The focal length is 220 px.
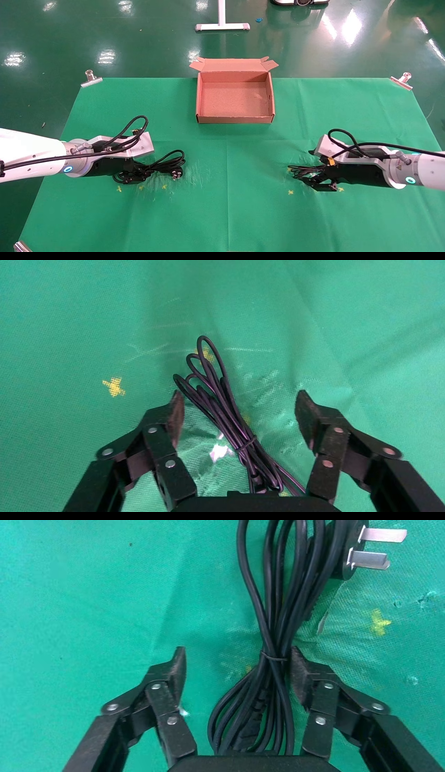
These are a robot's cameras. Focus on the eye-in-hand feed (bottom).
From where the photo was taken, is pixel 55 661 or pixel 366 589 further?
pixel 55 661

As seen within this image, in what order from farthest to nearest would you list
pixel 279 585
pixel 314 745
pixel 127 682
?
pixel 127 682, pixel 279 585, pixel 314 745

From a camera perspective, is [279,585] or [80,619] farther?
[80,619]

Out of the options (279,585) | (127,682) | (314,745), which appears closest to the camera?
(314,745)

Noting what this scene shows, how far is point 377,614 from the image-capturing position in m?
0.153

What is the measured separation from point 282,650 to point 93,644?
0.564 ft

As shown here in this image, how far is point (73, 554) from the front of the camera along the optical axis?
19.9 centimetres

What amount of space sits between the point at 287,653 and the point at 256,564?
7.0cm

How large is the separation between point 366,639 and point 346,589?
0.120 feet

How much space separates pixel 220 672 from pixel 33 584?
0.641 feet

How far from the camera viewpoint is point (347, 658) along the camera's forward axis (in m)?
0.160

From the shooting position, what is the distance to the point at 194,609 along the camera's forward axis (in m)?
0.184

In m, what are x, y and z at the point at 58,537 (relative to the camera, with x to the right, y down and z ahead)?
(-0.139, -0.093, 0.199)

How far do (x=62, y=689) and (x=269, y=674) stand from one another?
0.670ft

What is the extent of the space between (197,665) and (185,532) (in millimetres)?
105

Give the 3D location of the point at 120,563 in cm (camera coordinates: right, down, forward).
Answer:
(-8.3, -6.9, 19.1)

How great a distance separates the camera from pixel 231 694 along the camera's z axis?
171mm

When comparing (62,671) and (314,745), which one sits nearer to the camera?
(314,745)

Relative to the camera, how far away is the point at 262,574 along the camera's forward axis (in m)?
0.167

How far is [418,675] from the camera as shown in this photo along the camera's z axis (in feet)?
0.499

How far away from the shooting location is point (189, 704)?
19.5cm

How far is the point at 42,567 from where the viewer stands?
210 millimetres

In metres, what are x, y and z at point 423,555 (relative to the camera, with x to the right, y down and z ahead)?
(0.126, -0.056, 0.144)
